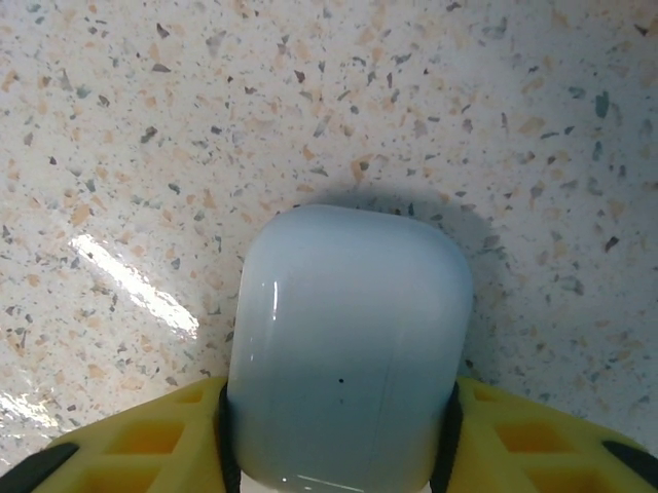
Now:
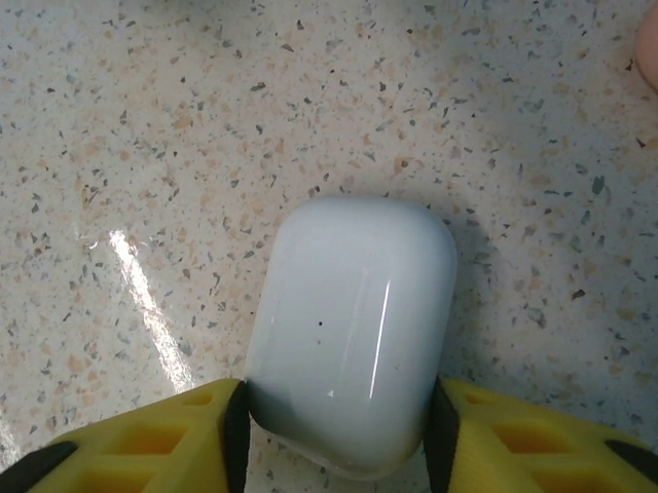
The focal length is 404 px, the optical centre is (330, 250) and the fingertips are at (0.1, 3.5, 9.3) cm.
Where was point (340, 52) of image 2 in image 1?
[230, 49]
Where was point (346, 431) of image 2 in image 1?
out of view
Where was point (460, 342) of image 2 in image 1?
[495, 343]
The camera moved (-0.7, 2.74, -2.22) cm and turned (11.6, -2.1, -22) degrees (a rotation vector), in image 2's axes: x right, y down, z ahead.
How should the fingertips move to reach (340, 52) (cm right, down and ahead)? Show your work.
In image 1: (230, 49)
Lens distortion: small
Corrected for the turn = (230, 49) rotated by (-11.6, 2.1, 22) degrees = (313, 124)
Shift in y = 124 - 52 = 72 px
Pixels from centre = 124 - 250 = -126 px
Depth = (focal length × move down - pixels from centre × move ahead) / shift = (404 × 2.74 - (-126) × (-2.22)) / 72 = (1106.96 - 279.72) / 72 = 827.24 / 72 = 11.5 cm
Right of the camera = (x - centre x) × depth / focal length = (340 - 330) × 11.5 / 404 = 0.3 cm
Down from the camera = (y - centre y) × depth / focal length = (52 - 250) × 11.5 / 404 = -5.6 cm
From the fingertips = (right, down, depth) - fingertips = (0.3, -5.6, 11.5) - (0.1, 3.5, 9.3) = (0.2, -9.1, 2.2) cm
Between the fingers? no
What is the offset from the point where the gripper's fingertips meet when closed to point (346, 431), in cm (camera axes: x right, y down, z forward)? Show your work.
In image 1: out of view, so can't triangulate
Depth ≈ 8.2 cm
Right of the camera = (x - centre x) × depth / focal length = (346 - 330) × 8.2 / 404 = 0.3 cm
Down from the camera = (y - centre y) × depth / focal length = (431 - 250) × 8.2 / 404 = 3.7 cm
From the fingertips = (right, down, depth) - fingertips = (0.3, 3.7, 8.2) - (0.1, 3.5, 9.3) = (0.2, 0.2, -1.1) cm
Between the fingers? yes
